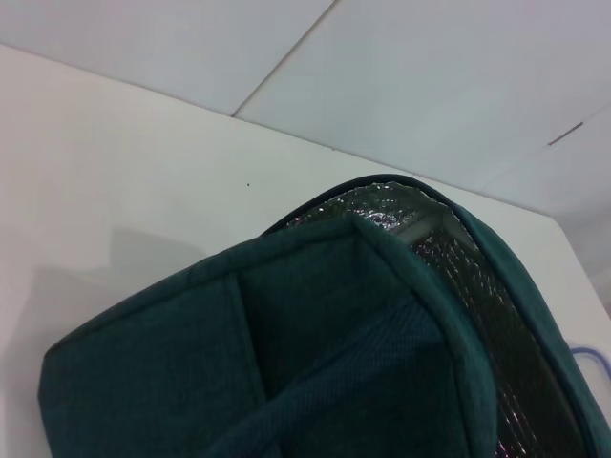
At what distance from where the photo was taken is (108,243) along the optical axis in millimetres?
344

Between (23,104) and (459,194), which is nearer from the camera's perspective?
(23,104)

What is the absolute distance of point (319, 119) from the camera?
523 millimetres

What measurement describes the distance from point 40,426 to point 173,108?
25.6cm

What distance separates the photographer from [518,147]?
661 millimetres

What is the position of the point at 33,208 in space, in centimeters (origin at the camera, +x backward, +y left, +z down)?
(-32.3, 14.6, -1.3)

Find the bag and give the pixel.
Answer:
[314,363]

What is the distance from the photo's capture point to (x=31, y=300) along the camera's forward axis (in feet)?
0.971

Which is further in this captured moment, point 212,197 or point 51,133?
point 212,197

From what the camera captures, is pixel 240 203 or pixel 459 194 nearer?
pixel 240 203

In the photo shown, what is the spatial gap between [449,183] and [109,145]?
44.5cm

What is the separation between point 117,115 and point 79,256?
0.395ft

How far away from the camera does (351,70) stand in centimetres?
47.4

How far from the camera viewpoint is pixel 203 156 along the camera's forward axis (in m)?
0.441

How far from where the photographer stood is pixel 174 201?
39.8 cm

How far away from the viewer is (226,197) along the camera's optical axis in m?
0.435

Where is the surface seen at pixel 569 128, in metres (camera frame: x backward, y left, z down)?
(-0.649, -0.298, -0.115)

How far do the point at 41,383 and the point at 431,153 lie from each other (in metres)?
0.467
